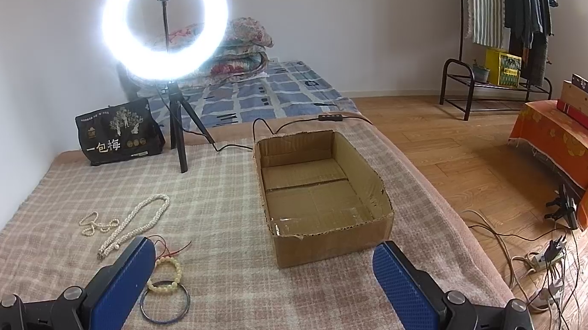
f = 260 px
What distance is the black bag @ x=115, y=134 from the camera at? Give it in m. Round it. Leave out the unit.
0.61

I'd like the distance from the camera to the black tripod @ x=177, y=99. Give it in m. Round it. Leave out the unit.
0.56

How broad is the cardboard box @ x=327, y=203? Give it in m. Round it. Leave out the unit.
0.19

